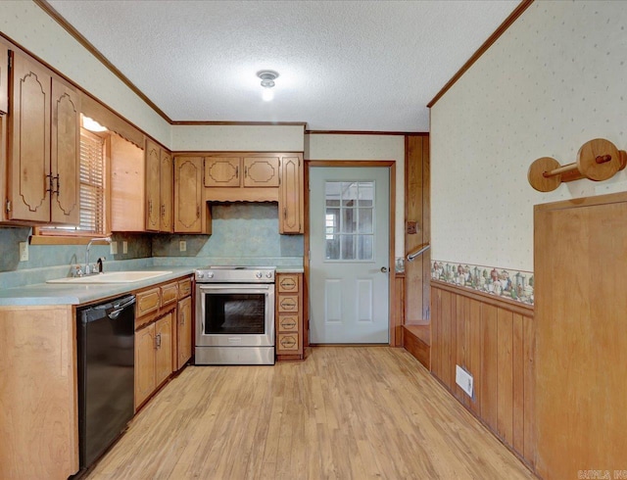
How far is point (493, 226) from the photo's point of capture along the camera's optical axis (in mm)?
2109

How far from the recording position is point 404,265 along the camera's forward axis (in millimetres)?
3816

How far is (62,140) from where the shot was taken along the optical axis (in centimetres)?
194

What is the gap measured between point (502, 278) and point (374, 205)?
2.01 meters

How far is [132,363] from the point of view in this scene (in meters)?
2.14

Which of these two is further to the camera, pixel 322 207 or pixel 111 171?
pixel 322 207

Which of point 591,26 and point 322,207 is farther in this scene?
point 322,207

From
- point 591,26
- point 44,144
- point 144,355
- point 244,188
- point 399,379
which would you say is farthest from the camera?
point 244,188

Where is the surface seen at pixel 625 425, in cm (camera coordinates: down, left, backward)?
(68, -115, -126)

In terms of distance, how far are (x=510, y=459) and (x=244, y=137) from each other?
133 inches

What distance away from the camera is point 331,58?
233cm

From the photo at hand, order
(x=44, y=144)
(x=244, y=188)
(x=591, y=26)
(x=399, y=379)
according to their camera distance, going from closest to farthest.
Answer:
(x=591, y=26) → (x=44, y=144) → (x=399, y=379) → (x=244, y=188)

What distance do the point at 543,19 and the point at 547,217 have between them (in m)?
0.98

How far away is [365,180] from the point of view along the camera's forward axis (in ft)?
12.8

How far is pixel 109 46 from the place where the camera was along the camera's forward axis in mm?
2191

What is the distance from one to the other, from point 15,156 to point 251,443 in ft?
6.39

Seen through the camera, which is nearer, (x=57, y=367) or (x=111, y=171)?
(x=57, y=367)

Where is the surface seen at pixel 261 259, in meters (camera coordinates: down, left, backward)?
(0.22, 0.59, -3.86)

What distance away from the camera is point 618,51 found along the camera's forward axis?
1.31 meters

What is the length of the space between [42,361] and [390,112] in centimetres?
318

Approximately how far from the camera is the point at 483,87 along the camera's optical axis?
87.7 inches

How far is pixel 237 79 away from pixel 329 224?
1806 mm

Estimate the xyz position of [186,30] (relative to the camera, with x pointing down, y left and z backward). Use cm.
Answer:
(-125, 76, -204)
